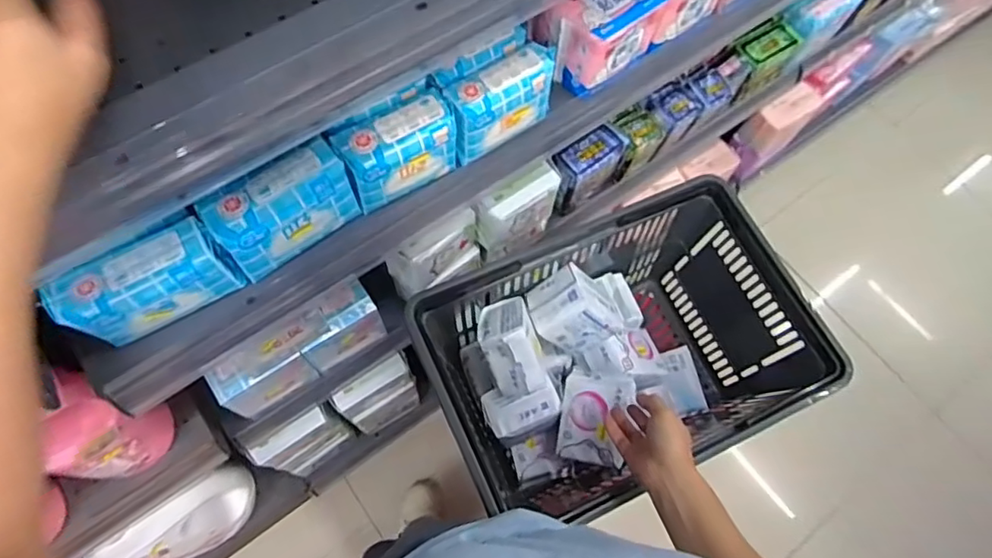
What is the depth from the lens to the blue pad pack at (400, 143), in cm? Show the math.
Opposite edges: (349, 170), (455, 118)
Physical size parallel to the image plane ≈ 11.5 cm
Apparent size = √((455 − 349)² + (170 − 118)²) = 118 px
Focal length ≈ 590 px
Depth = focal length × physical size / apparent size = 590 × 11.5 / 118 = 57.5 cm
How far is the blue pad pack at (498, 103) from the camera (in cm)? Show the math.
Opposite edges: (548, 48), (461, 164)
Physical size parallel to the image plane ≈ 14.8 cm
Apparent size = √((548 − 461)² + (164 − 48)²) = 145 px
Depth = focal length × physical size / apparent size = 590 × 14.8 / 145 = 60.2 cm
